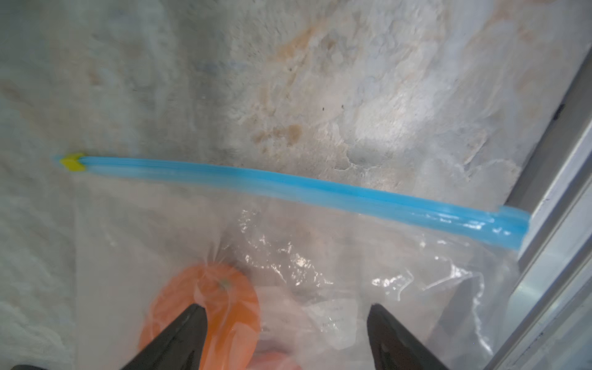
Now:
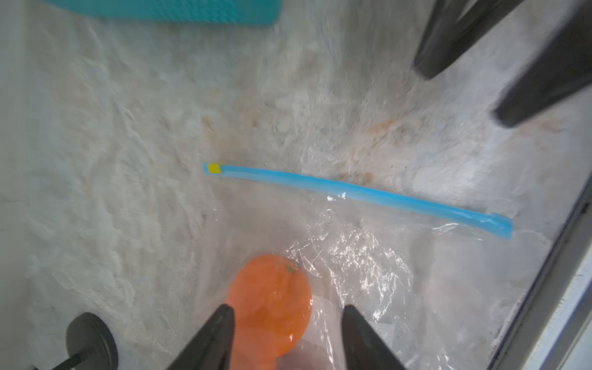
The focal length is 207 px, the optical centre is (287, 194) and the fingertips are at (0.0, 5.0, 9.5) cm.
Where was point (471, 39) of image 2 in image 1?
out of view
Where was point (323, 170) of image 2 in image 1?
[229, 136]
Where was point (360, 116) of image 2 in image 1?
[259, 30]
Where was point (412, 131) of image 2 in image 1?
[343, 42]
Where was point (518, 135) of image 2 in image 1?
[494, 20]
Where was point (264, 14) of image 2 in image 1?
out of view
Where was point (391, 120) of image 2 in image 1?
[310, 29]
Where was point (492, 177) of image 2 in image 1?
[457, 96]
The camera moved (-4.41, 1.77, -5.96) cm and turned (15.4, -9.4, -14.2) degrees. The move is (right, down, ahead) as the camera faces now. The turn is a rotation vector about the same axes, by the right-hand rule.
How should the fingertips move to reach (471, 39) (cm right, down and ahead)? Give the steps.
In image 1: out of view, so can't triangulate
Depth by eye ~ 7.9 cm
Right of the camera ~ 7.0 cm
Down from the camera ~ -5.6 cm
Offset = (right, down, depth) - fingertips = (7.0, -5.6, 7.9) - (0.0, 5.0, 9.5) = (7.0, -10.6, -1.6) cm
Would closing now pinch that exact spot? no
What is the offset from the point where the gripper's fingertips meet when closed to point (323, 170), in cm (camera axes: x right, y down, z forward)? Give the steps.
In image 1: (229, 136)
Lens distortion: small
Corrected for the turn = (229, 136) rotated by (-15.4, 9.4, 14.2) degrees = (274, 186)
Disparity in x = 274 - 323 = -49 px
Pixels from centre = 274 - 287 = -13 px
Depth = (focal length * move right - pixels from centre * move ahead) / disparity = (207 * (-4.41) - (-13) * (-5.96)) / (-49) = (-912.87 - 77.48) / (-49) = -990.35 / (-49) = 20.2 cm
Right of the camera ~ 3.5 cm
Down from the camera ~ -2.1 cm
Offset = (right, down, depth) - fingertips = (3.5, -2.1, 20.2) - (0.0, 5.0, 9.5) = (3.5, -7.1, 10.7) cm
Would closing now pinch that exact spot? no
